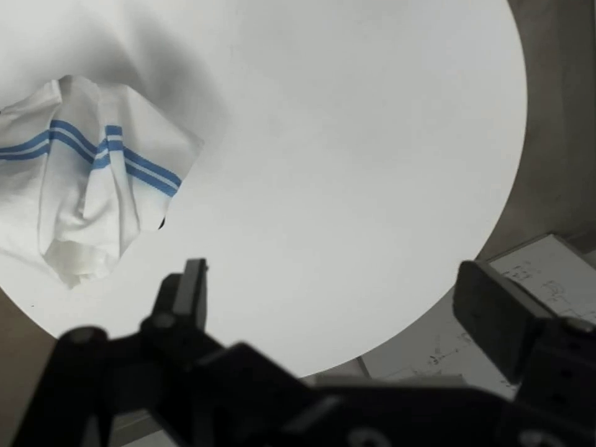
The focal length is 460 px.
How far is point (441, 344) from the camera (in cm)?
157.8
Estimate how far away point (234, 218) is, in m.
0.756
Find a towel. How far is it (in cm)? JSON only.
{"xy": [64, 187], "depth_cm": 42.9}
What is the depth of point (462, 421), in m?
0.087
